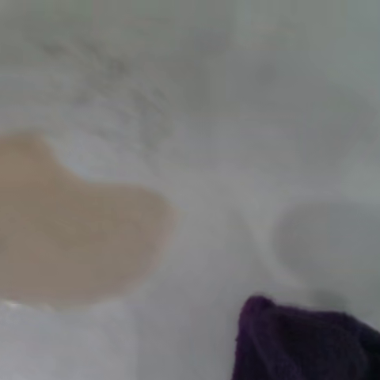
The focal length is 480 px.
[request] The stain at <33, 222> and the spot at <216, 44>: how much farther off is the second one? Round it. Use a full sentence.
[reply] Subtracting the depth of the stain at <33, 222> from that of the spot at <216, 44> gives 3 cm.
[request] Estimate depth: the spot at <23, 297>. Round it. Use a full sentence.
[reply] The z-distance from the camera to the spot at <23, 297> is 20 cm.
[request] Which is further off, the spot at <302, 108> or the spot at <50, 295>? Use a full sentence.
[reply] Of the spot at <302, 108> and the spot at <50, 295>, the one with the larger depth is the spot at <302, 108>.
[request] Can you estimate how far the stain at <33, 222> is from the spot at <23, 297>? Round it. Use a full sentence.
[reply] From the spot at <23, 297> to the stain at <33, 222> it is 3 cm.
[request] distance the spot at <50, 295> and the spot at <288, 297>
Round it. Use a full sentence.
[reply] Measured in 3D, the distance from the spot at <50, 295> to the spot at <288, 297> is 10 cm.
[request] does the spot at <21, 102> sit further than 40 cm away from the lens
Reply YES or NO.
[reply] NO
[request] Report the depth value at the spot at <213, 182>. Round it. Use a full sentence.
[reply] By my estimate, the spot at <213, 182> is 22 cm from the camera.
